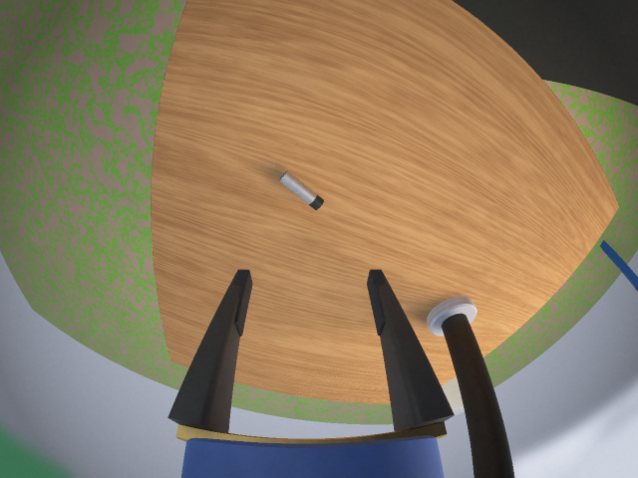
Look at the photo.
**whether the point at (531, 310) is farther from the viewer than the point at (327, 196)**
Yep.

**whether the point at (301, 257) is farther from the viewer than the point at (302, 183)**
Yep.

**whether the point at (531, 149) is farther from the viewer than the point at (189, 32)**
Yep.

**Find the real distance, not the image one, between the battery at (301, 190) and the point at (189, 32).**
20.3 cm.

